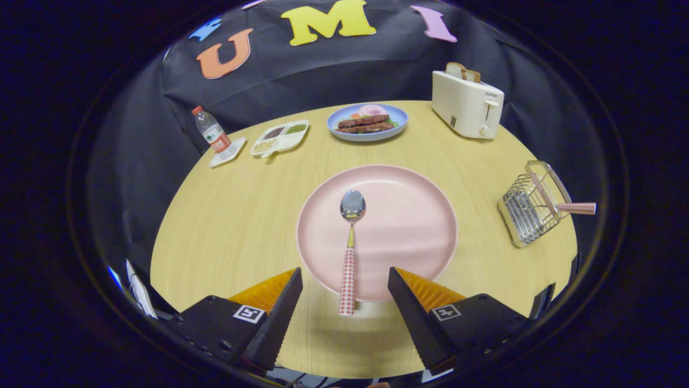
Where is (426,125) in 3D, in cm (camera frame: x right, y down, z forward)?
(20.1, -21.5, 38.6)

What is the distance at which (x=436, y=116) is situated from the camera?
0.419m

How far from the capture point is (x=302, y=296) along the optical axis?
0.545 ft

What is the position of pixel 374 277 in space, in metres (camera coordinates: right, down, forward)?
(0.028, 0.099, 0.169)

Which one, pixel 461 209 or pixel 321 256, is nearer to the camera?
pixel 321 256

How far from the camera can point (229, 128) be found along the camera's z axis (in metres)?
0.638

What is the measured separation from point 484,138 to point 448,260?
40.1cm

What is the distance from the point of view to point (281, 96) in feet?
1.817

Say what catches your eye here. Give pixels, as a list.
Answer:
- checked handle [577, 208]

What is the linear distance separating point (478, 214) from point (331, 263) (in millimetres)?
219

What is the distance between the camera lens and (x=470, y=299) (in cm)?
6.4

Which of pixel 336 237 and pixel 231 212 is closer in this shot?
pixel 336 237

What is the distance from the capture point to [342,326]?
0.444 feet

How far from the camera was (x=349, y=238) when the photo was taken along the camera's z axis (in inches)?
8.13

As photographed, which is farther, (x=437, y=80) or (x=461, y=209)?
(x=437, y=80)

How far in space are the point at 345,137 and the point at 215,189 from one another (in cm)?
35.0

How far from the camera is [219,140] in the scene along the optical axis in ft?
1.209

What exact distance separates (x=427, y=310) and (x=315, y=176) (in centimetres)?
28.3
